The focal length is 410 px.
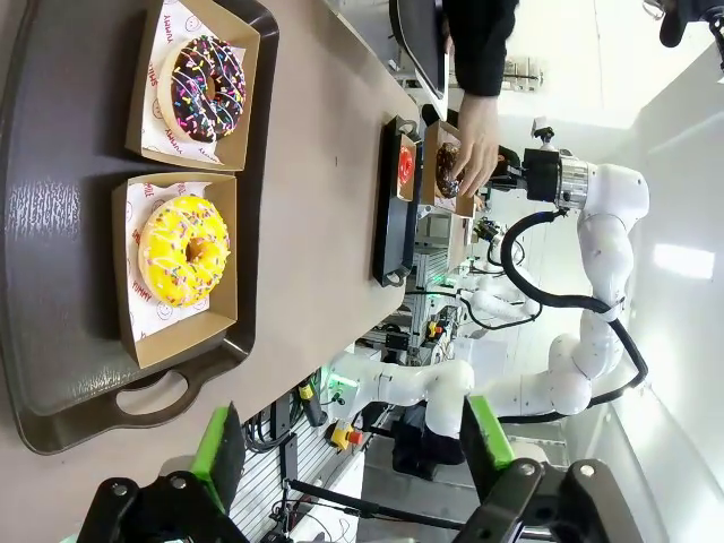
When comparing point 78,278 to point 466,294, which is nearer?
point 78,278

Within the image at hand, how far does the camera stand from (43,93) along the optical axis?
0.635 ft

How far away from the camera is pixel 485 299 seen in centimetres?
249.4

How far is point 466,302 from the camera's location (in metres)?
2.489

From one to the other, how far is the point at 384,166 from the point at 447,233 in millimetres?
1766

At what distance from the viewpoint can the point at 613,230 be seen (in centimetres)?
60.8

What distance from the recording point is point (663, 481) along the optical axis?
2.196 meters

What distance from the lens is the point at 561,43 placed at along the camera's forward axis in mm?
3787

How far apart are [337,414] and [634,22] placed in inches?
199.41

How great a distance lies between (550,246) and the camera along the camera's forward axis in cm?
423.7

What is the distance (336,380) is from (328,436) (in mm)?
220

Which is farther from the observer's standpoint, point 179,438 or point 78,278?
point 179,438

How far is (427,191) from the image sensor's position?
62.1 centimetres

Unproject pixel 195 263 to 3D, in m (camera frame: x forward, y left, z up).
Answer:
(0.337, 0.144, 0.012)

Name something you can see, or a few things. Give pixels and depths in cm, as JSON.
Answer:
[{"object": "sprinkled donut", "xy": [206, 86], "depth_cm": 30.6}, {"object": "brown tray", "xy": [57, 170], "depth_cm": 22.0}]

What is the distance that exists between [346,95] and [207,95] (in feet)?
1.280

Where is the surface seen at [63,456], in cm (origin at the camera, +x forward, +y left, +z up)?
(24.0, 23.5, -14.2)

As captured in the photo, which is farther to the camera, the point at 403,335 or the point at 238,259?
the point at 403,335
